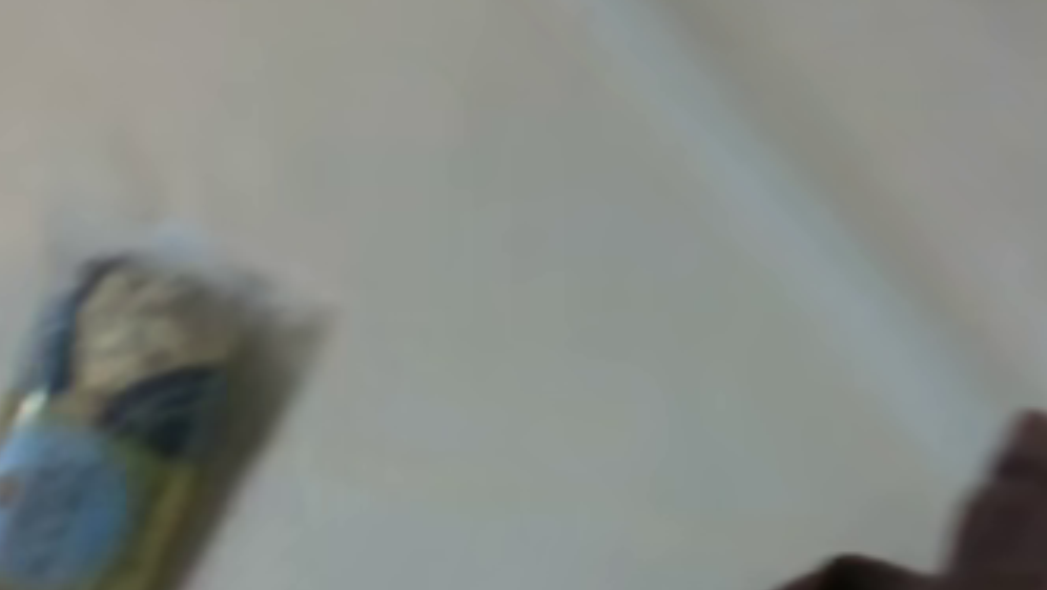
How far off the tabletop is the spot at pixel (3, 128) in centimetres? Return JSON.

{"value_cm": 0.0}

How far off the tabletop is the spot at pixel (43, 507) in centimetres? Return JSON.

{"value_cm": 3.1}

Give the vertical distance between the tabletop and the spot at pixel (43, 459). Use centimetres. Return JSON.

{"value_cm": 3.3}

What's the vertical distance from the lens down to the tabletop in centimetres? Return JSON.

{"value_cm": 39.5}

